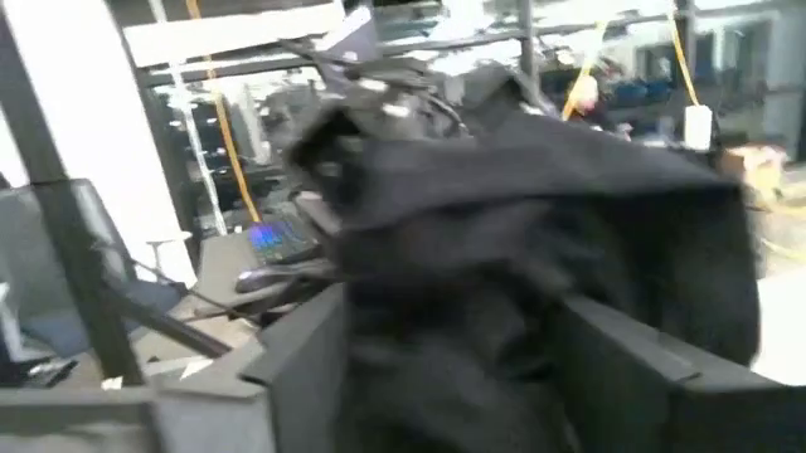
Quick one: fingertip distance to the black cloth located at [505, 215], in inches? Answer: 1.1 inches
